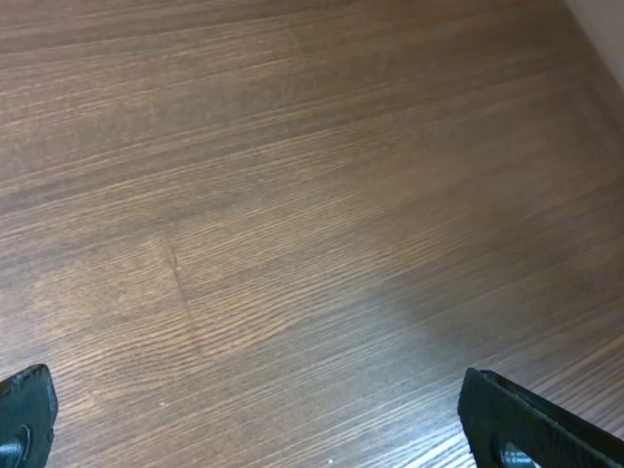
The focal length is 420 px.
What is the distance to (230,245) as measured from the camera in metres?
0.31

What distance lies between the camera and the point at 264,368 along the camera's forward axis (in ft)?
0.97

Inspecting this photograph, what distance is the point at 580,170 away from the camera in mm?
430

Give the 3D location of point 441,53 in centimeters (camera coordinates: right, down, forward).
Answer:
(12.5, -17.6, 42.4)

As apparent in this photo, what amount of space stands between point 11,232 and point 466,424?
301 millimetres

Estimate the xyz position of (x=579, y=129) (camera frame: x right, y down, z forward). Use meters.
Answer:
(0.263, -0.104, 0.446)

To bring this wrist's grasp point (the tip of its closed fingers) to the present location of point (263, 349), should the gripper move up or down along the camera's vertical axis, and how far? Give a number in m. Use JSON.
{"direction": "down", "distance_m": 0.047}

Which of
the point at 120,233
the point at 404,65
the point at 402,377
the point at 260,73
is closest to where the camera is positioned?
the point at 120,233

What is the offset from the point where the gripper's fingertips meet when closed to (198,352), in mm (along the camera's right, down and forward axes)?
(-69, 48, 191)

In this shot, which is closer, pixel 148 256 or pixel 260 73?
pixel 148 256

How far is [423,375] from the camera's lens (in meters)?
0.33

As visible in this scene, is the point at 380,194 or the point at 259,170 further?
the point at 380,194

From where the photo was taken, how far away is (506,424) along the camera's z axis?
0.08 meters

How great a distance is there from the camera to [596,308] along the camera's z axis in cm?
39.0

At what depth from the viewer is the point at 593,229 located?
1.360ft

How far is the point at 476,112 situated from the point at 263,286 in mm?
266

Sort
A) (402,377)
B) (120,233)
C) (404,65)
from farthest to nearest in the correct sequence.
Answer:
(404,65)
(402,377)
(120,233)

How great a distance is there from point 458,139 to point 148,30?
0.29m

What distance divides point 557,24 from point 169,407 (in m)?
0.54

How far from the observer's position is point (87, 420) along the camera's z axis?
25.5 cm

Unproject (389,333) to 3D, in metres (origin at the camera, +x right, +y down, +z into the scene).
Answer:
(0.058, 0.076, 0.330)

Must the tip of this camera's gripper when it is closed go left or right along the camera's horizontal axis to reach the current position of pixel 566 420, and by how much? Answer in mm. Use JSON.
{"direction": "right", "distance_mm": 51}

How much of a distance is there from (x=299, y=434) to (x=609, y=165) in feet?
1.29

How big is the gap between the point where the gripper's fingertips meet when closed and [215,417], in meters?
0.21

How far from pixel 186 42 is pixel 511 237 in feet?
1.07

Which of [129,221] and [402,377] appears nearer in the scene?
[129,221]

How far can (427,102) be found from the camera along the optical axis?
0.40m
